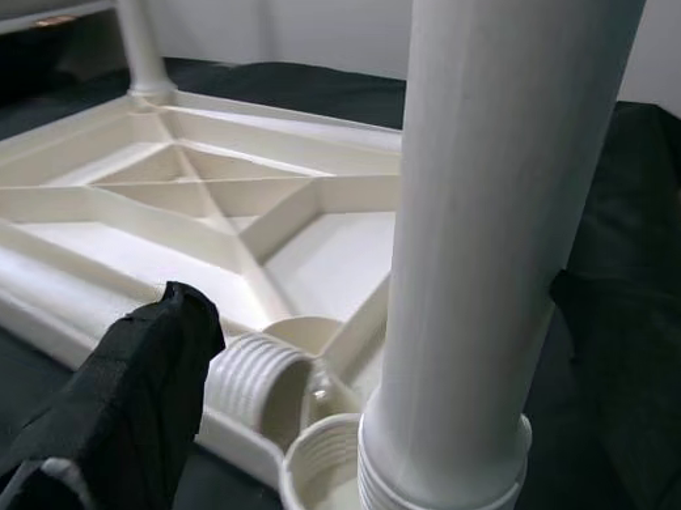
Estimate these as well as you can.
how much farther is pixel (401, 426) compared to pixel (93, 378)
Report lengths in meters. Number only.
0.057
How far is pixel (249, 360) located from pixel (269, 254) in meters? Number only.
0.150
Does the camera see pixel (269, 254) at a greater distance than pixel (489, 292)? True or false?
True.
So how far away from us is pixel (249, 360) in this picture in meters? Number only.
0.228
